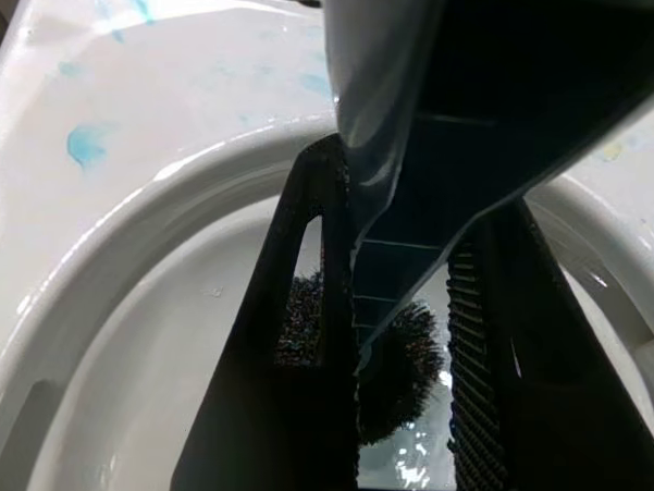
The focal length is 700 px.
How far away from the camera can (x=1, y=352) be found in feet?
0.880

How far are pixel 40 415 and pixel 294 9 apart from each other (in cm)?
21.0

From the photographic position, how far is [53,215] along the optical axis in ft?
0.927

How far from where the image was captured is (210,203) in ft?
1.039

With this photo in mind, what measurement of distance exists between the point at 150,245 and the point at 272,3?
0.121 metres

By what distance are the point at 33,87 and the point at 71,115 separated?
23 mm

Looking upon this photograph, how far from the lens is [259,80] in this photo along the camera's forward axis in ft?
0.977

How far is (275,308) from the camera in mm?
90

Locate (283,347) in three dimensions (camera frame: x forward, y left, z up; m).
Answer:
(0.089, 0.006, -0.013)

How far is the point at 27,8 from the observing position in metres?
0.308

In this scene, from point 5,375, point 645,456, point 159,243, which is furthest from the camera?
point 159,243

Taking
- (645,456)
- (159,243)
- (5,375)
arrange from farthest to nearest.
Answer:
(159,243) → (5,375) → (645,456)

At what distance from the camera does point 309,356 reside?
0.289ft

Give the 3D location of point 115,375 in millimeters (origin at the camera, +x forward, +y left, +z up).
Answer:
(344, 103, -62)

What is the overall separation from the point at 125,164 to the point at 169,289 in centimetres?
7.8

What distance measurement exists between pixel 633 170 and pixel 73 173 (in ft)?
0.760

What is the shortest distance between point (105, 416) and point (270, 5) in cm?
21.2

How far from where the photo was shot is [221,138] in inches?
11.47

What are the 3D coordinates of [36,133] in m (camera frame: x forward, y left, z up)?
(0.292, 0.123, 0.048)

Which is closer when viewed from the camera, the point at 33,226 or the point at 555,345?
the point at 555,345

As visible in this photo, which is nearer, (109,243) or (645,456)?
(645,456)

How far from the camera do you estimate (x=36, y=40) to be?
11.93 inches

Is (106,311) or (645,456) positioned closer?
(645,456)
